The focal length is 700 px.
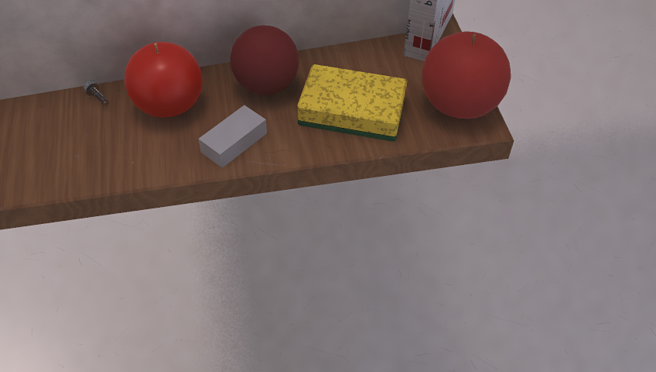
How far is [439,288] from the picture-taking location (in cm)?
151.9

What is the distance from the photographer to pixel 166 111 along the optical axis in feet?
2.13

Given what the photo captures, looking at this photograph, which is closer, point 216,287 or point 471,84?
point 471,84

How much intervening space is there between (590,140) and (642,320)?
51.2cm

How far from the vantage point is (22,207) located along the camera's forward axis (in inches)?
24.12

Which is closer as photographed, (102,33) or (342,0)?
(102,33)

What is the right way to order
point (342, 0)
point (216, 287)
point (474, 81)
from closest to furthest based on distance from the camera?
point (474, 81)
point (342, 0)
point (216, 287)

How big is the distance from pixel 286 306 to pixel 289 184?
0.87 metres

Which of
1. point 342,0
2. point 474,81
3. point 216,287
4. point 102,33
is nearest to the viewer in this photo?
point 474,81

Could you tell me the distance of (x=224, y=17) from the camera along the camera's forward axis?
0.69m

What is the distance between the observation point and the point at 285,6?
0.70 meters

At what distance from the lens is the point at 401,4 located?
73.2 centimetres

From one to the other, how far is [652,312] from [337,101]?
3.695ft

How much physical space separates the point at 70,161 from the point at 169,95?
0.363 feet

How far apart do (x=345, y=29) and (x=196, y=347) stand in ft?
2.93

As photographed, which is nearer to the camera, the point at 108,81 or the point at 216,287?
the point at 108,81

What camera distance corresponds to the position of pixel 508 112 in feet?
6.09

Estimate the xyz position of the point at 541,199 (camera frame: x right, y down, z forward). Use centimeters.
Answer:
(50.9, 3.2, 167.5)

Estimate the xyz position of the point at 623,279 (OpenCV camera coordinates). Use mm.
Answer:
(648, 205, 1538)

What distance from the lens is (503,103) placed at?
1.88 m

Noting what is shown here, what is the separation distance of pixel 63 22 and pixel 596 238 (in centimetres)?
131.6

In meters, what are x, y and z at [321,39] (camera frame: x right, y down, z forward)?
(-0.007, -0.155, 0.740)

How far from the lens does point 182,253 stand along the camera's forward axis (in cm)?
156.9
